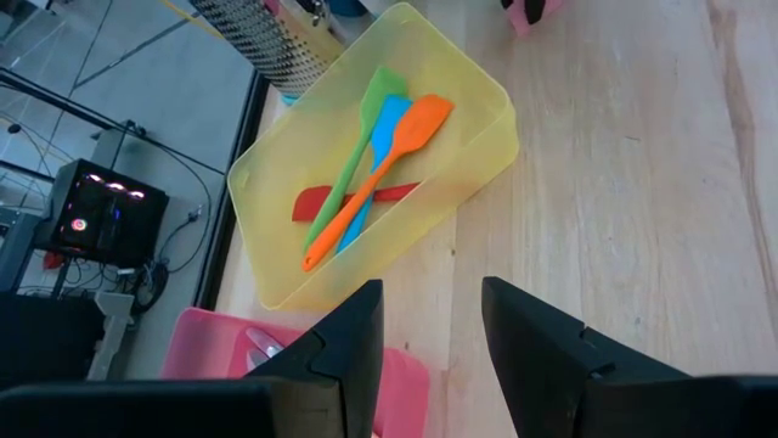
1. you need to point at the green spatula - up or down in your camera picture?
The gripper should go up.
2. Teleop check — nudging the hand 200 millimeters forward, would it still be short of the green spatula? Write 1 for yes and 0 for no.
1
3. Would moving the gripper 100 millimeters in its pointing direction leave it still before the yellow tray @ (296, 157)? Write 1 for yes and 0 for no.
1
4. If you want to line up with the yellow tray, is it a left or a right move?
Left!
